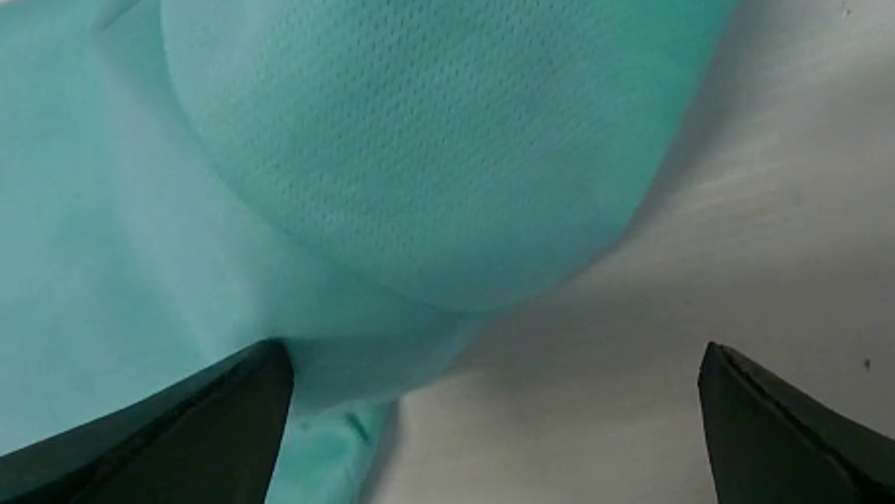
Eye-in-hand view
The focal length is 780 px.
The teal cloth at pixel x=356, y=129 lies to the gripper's left.
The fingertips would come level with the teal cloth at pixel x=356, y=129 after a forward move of 0.7 in.
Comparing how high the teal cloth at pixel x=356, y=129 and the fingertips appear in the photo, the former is higher.
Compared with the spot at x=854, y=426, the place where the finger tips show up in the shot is higher.
